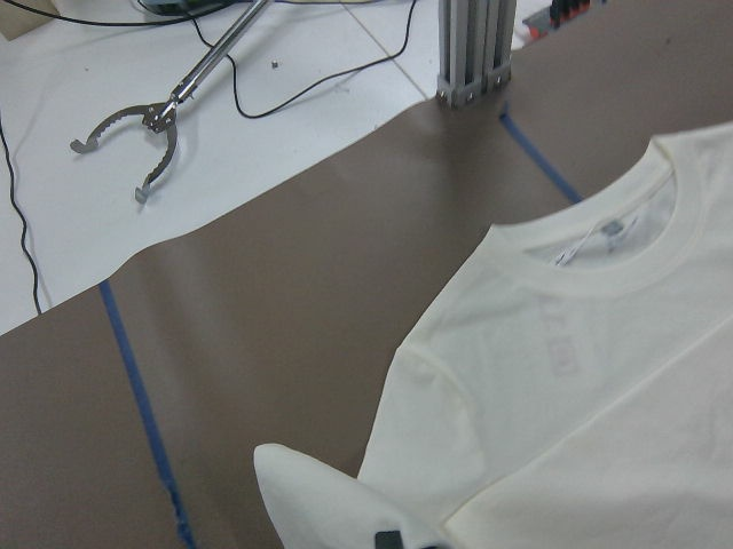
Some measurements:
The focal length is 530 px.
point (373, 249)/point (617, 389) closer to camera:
point (617, 389)
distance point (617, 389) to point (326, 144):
0.436 meters
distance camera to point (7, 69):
0.819 meters
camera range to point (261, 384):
0.424 meters
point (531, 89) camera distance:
0.512 meters
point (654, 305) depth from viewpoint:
0.404 meters
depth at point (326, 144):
0.660 meters
